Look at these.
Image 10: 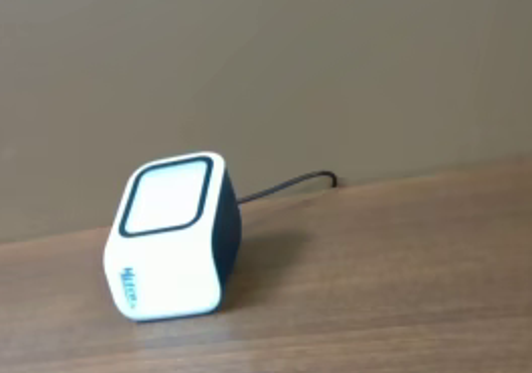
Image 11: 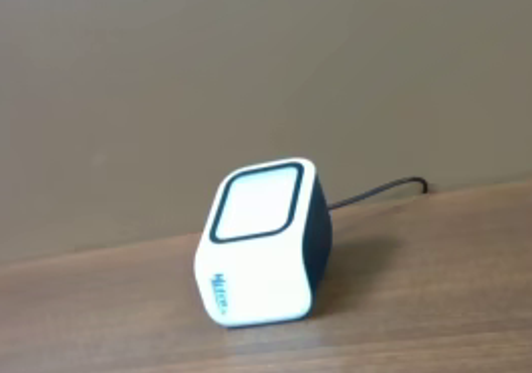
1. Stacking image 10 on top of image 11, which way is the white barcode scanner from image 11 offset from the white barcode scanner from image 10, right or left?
right
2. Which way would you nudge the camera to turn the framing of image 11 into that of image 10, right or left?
right
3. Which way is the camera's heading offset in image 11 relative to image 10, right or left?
left
